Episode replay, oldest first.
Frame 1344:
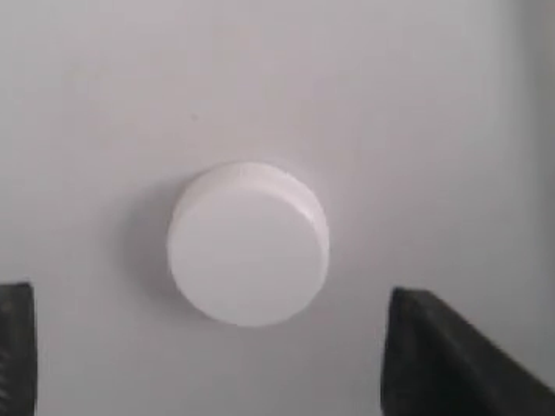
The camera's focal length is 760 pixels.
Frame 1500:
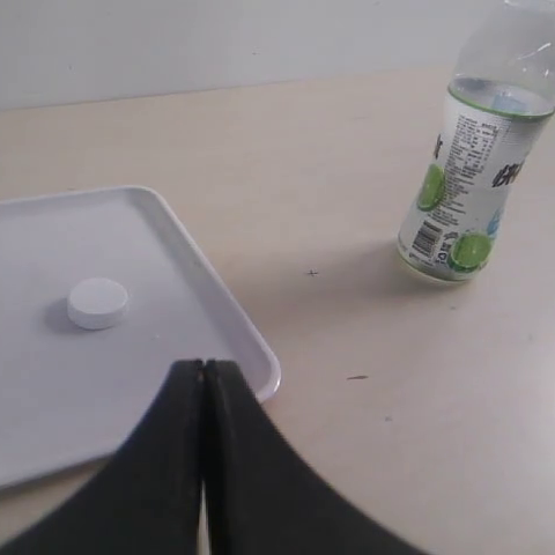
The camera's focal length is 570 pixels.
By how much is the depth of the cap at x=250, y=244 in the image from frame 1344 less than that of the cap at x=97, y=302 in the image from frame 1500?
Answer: 19.8 cm
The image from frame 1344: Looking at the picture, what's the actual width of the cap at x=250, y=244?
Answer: 3.9 cm
